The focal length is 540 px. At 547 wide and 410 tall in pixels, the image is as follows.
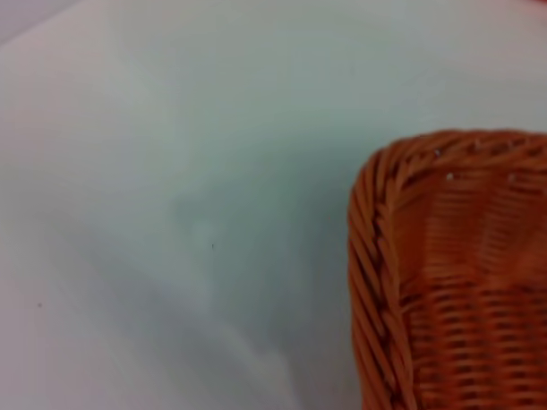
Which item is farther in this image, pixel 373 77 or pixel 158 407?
pixel 373 77

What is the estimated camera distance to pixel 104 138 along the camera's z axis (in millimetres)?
289

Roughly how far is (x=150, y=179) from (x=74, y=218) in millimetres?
41

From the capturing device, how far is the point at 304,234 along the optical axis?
27.3cm

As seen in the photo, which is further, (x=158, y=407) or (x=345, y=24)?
(x=345, y=24)

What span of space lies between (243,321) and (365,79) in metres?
0.17

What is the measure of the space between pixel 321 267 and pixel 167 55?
0.15 m

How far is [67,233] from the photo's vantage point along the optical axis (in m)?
0.26

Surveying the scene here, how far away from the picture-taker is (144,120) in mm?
297

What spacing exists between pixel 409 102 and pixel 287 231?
114mm

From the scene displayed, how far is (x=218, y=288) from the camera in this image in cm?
25.5

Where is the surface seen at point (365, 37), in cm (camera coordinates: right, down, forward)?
(5.7, -10.5, 34.4)

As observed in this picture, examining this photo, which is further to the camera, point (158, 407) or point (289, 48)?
point (289, 48)

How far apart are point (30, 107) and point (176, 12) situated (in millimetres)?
106

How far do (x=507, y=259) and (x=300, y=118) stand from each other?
0.426 ft

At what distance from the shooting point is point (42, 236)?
0.26 m

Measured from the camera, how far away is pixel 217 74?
317 mm

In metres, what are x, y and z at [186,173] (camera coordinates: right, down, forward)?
(-0.045, -0.017, 0.283)

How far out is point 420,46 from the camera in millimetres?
345

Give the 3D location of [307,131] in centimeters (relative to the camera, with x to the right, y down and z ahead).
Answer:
(1.9, -4.1, 30.4)

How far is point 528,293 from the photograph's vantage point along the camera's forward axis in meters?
0.26
